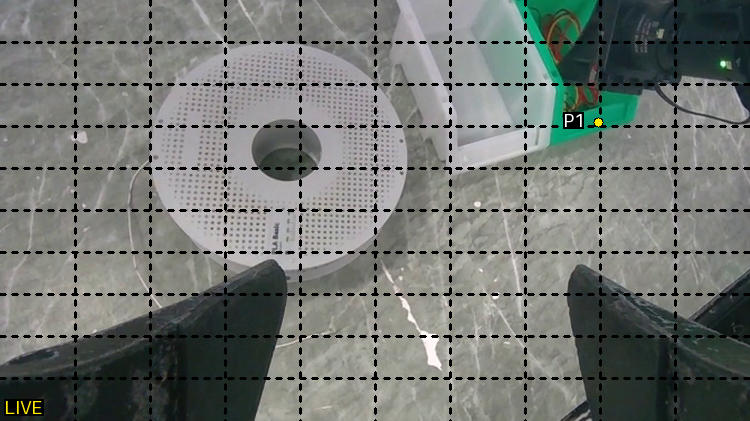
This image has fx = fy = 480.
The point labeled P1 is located 44.1 cm from the end effector's fingertips.
